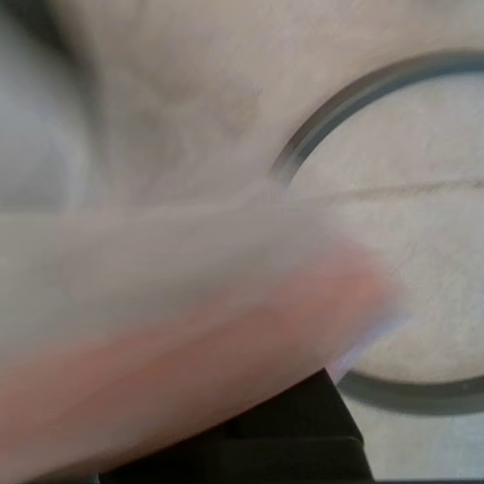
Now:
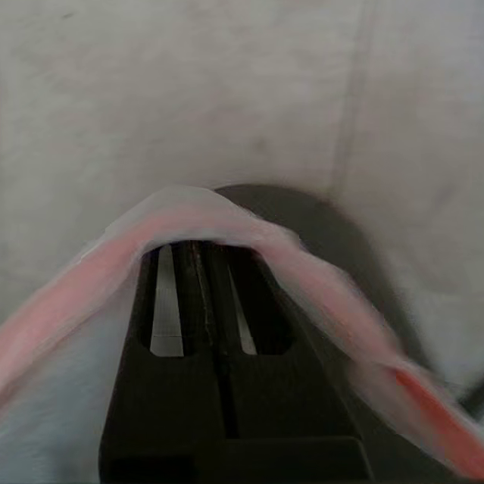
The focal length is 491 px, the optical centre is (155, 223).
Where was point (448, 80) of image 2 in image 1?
out of view
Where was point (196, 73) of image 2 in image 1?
out of view
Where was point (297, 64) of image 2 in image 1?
out of view
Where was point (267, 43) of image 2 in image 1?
out of view
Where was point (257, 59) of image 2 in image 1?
out of view
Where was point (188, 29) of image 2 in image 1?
out of view
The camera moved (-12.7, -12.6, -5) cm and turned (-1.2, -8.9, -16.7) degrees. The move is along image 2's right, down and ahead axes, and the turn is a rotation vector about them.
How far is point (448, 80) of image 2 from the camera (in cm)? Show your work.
Same point in image 1: out of view, so can't triangulate
Depth ≈ 30.1 cm
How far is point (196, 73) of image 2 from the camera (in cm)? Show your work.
Same point in image 1: out of view, so can't triangulate
Depth ≈ 36.6 cm
